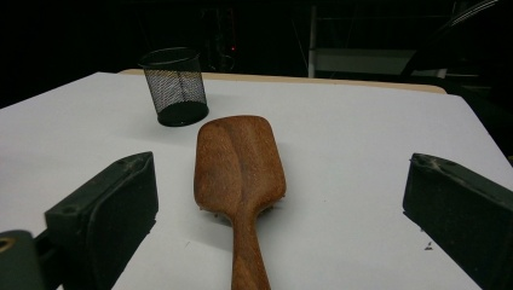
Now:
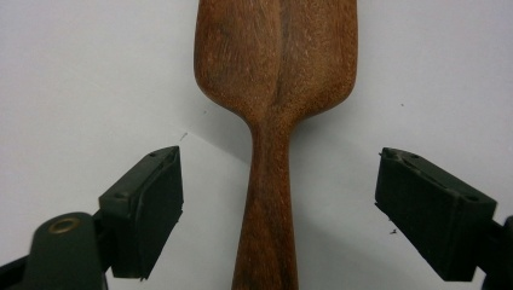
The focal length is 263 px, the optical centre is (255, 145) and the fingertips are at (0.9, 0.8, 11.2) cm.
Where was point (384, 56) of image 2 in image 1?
[307, 179]
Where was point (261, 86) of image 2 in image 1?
[233, 194]
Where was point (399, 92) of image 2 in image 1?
[321, 194]
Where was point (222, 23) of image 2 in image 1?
[208, 170]
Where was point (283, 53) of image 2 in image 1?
[242, 177]
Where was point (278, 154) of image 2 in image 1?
[248, 227]
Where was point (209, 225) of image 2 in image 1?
out of view
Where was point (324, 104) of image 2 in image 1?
[270, 198]
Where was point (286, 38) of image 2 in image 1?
[242, 170]
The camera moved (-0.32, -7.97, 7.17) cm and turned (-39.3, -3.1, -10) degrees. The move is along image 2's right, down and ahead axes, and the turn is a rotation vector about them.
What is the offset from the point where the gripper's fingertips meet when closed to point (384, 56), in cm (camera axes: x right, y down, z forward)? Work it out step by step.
In image 1: (307, 179)
Lens distortion: small
With the camera's turn undone = (307, 179) rotated by (39.3, 3.1, 10) degrees = (342, -6)
Parallax in y = -6 - 56 = -62 px
Pixels from centre = -6 - 145 = -151 px
Depth = (focal length * move down - pixels from centre * move ahead) / parallax = (263 * (-7.97) - (-151) * 7.17) / (-62) = (-2096.11 - (-1082.67)) / (-62) = -1013.44 / (-62) = 16.3 cm
Right of the camera = (x - centre x) * depth / focal length = (384 - 255) * 16.3 / 263 = 8.0 cm
Down from the camera = (y - centre y) * depth / focal length = (56 - 145) * 16.3 / 263 = -5.5 cm
From the fingertips = (right, down, depth) - fingertips = (8.0, -5.5, 16.3) - (0.9, 0.8, 11.2) = (7.1, -6.3, 5.1) cm
Between the fingers? no
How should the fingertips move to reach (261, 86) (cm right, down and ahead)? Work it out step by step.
In image 1: (233, 194)
Lens distortion: small
With the camera's turn undone = (233, 194) rotated by (39.3, 3.1, 10) degrees = (254, -2)
Parallax in y = -2 - 86 = -88 px
Pixels from centre = -2 - 145 = -147 px
Depth = (focal length * move down - pixels from centre * move ahead) / parallax = (263 * (-7.97) - (-147) * 7.17) / (-88) = (-2096.11 - (-1053.99)) / (-88) = -1042.12 / (-88) = 11.8 cm
Right of the camera = (x - centre x) * depth / focal length = (261 - 255) * 11.8 / 263 = 0.3 cm
Down from the camera = (y - centre y) * depth / focal length = (86 - 145) * 11.8 / 263 = -2.6 cm
From the fingertips = (right, down, depth) - fingertips = (0.3, -2.6, 11.8) - (0.9, 0.8, 11.2) = (-0.6, -3.4, 0.6) cm
Between the fingers? no
